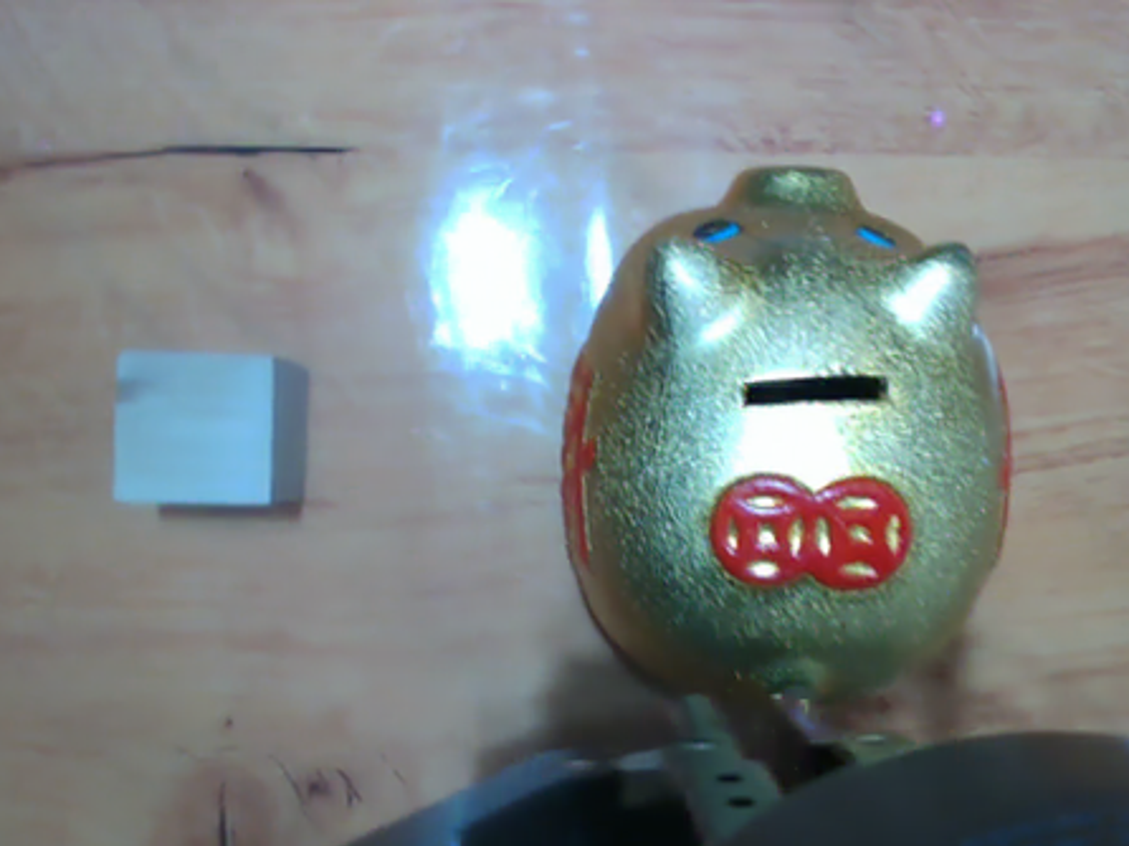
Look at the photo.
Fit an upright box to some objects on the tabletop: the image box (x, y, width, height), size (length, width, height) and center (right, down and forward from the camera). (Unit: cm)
gold piggy bank: [562, 167, 448, 532], [14.8, 11.8, 12.4], [6.1, 0.0, 35.4] cm
white cube block: [114, 350, 192, 157], [5.5, 4.9, 4.9], [-11.7, 0.3, 39.2] cm

